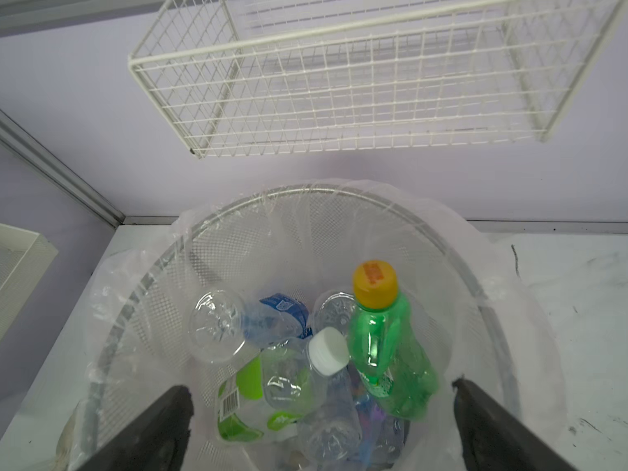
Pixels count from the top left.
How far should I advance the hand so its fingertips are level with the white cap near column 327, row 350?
About 0.098m.
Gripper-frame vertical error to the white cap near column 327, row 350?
Down by 0.086m.
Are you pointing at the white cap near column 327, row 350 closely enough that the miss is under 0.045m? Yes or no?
No.
